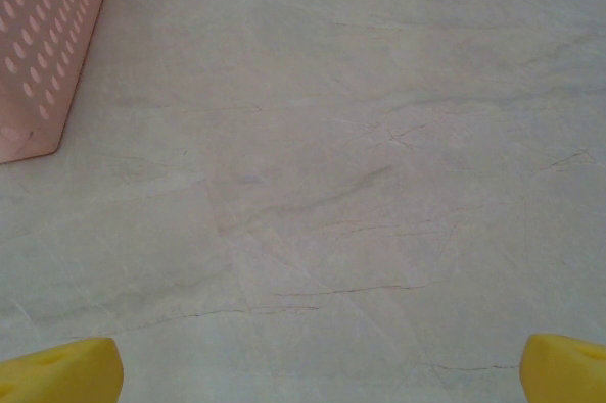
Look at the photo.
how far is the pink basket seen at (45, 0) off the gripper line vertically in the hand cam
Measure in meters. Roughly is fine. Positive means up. 0.08
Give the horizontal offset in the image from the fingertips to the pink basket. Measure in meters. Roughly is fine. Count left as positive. 0.17
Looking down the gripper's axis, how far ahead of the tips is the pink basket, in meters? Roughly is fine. 0.22
